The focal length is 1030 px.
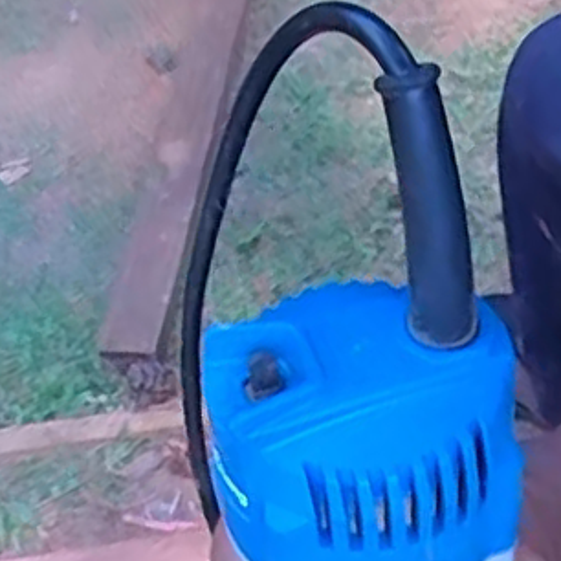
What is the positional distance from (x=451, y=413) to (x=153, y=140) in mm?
1100

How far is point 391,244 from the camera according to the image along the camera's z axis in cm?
113.4

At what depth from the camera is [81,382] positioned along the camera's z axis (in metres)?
1.036

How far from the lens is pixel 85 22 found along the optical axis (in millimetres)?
1486

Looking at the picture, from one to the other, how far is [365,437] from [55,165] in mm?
1118

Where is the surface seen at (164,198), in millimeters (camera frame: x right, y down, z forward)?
(-135, -93, 1199)

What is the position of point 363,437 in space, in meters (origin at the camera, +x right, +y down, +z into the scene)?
(0.019, 0.036, 0.233)

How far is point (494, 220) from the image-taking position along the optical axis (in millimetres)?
1142

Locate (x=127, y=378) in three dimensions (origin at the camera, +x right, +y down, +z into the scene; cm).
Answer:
(-15.0, 9.7, 100.7)

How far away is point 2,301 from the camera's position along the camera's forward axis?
1.129 metres

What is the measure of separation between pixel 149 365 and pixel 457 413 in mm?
785

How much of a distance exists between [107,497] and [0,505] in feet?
0.332

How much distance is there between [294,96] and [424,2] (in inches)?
11.29

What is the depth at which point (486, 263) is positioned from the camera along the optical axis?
3.619 ft

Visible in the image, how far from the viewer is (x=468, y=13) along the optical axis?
1463 mm

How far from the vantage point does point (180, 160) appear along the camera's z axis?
4.109 feet

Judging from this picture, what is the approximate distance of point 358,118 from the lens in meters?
1.292
